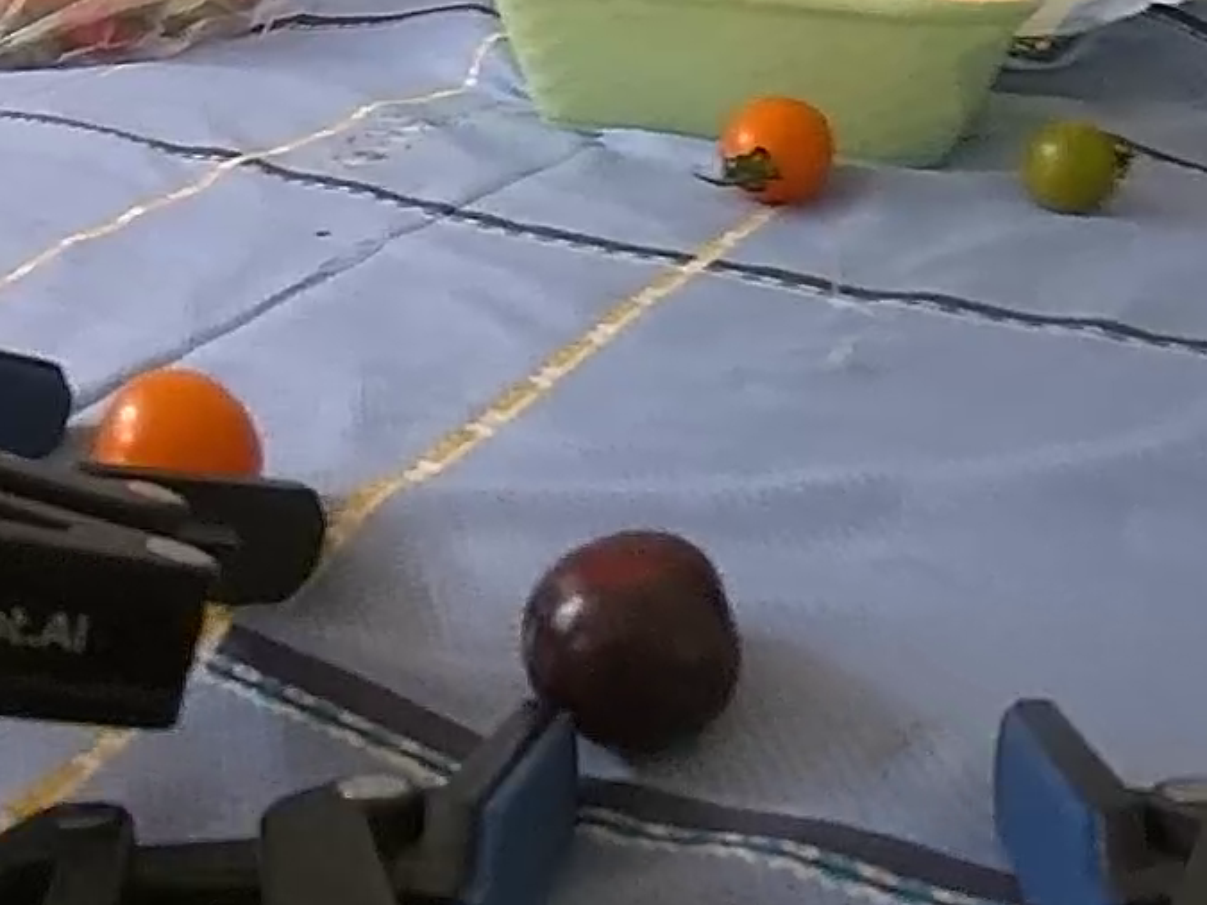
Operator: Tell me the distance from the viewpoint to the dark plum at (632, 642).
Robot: It's about 161 millimeters away.
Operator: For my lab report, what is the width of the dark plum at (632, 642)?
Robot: My estimate is 28 millimeters.
